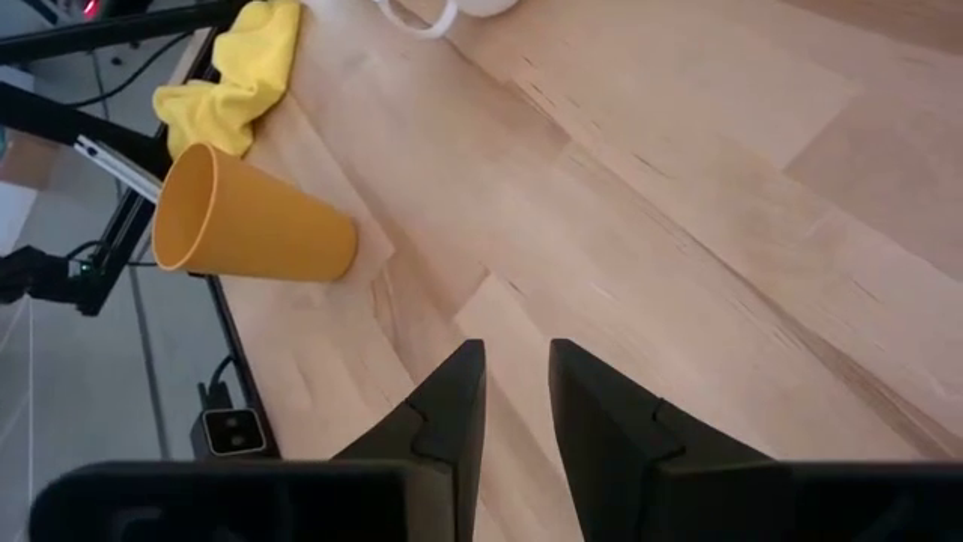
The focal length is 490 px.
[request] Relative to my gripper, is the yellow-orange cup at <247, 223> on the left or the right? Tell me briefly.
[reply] From the hand's current position, the yellow-orange cup at <247, 223> is to the left.
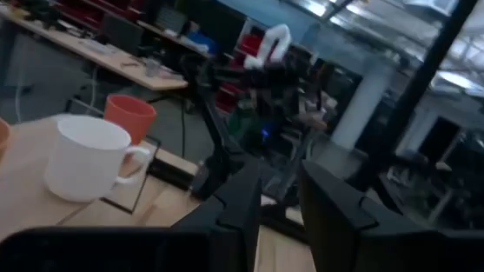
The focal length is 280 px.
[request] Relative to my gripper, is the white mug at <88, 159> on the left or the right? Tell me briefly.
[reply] From the hand's current position, the white mug at <88, 159> is to the left.
